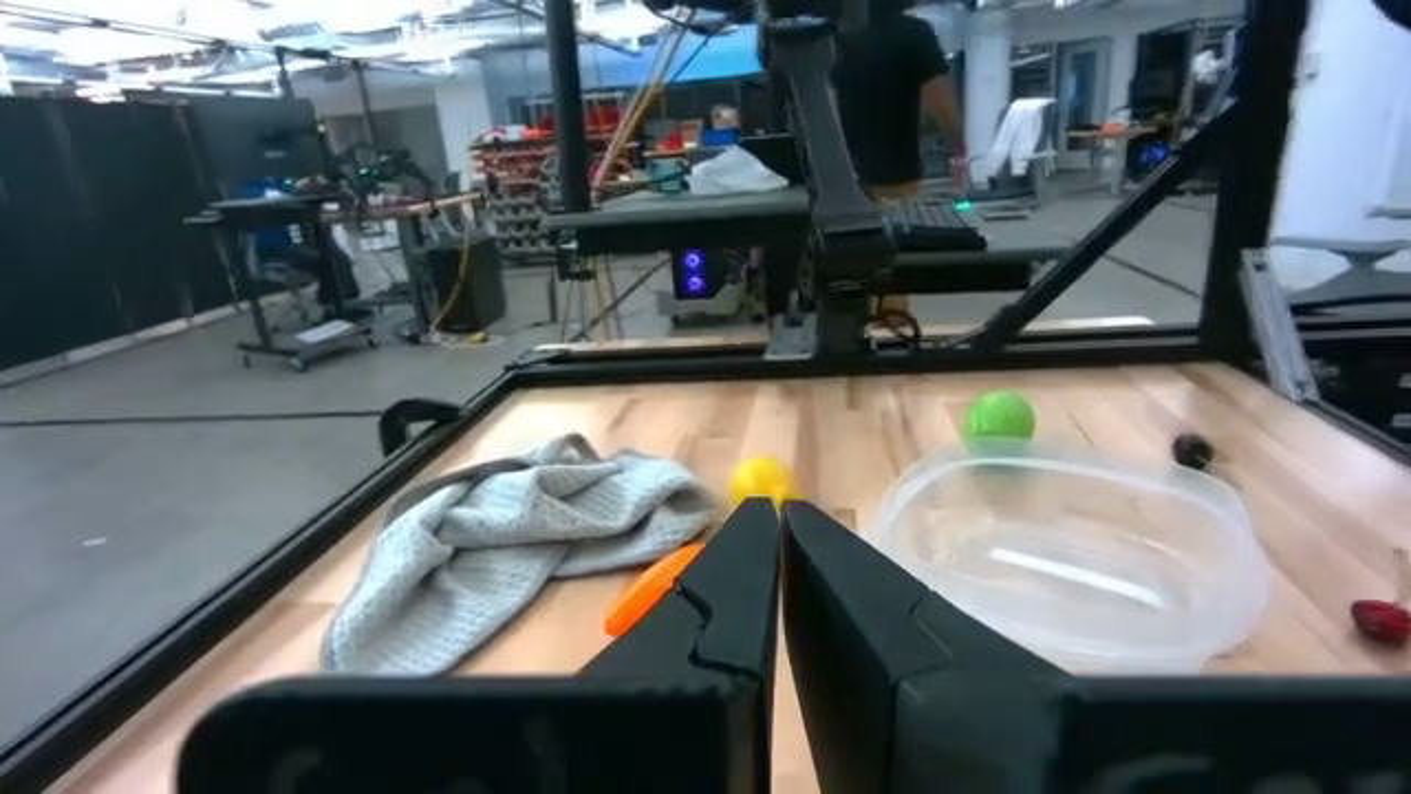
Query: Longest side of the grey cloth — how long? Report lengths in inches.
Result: About 9 in
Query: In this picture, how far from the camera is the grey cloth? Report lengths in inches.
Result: About 17 in
